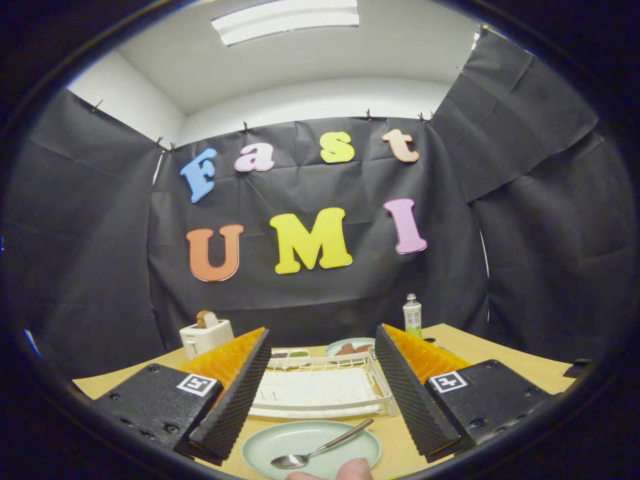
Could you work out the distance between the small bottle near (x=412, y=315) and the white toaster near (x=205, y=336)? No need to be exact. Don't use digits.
Sixty-five centimetres
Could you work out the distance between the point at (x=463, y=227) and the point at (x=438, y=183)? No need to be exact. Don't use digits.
Thirty-two centimetres
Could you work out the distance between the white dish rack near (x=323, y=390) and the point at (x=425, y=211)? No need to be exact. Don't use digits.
One hundred one centimetres
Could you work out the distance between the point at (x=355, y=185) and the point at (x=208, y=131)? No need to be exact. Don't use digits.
One hundred thirty centimetres
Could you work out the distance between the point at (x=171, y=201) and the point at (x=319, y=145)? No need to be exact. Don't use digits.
Ninety centimetres
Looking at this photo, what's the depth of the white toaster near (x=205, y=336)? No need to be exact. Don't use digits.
Fifty-one centimetres
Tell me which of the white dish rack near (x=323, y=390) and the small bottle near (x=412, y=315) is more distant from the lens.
The small bottle
